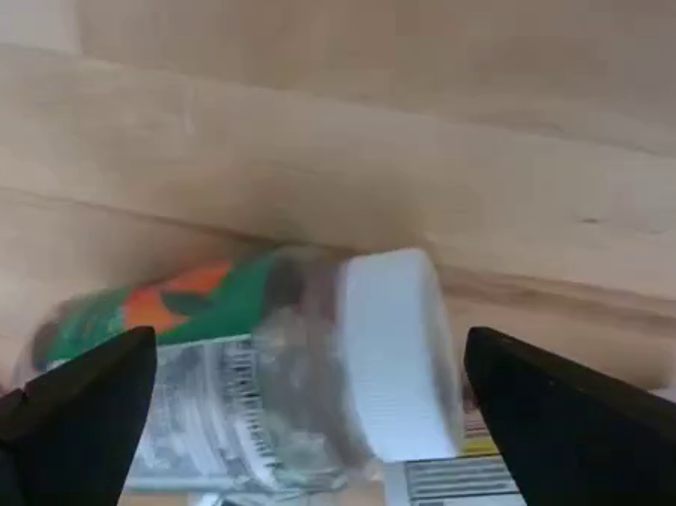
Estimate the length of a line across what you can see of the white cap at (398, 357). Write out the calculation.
True span ≈ 4.6 cm
Edges: (375, 256), (422, 458)
Span in the image = sqrt((422 - 375)^2 + (458 - 256)^2) = 207 px
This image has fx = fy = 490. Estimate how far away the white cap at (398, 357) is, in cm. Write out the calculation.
Depth = focal length * true span / span in the image = 490 * 4.6 / 207 = 10.9 cm
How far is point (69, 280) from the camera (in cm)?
18.2
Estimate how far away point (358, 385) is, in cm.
10.2
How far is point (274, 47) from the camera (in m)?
0.112
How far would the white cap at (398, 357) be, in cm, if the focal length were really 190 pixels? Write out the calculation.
Depth = focal length * true span / span in the image = 190 * 4.6 / 207 = 4.2 cm
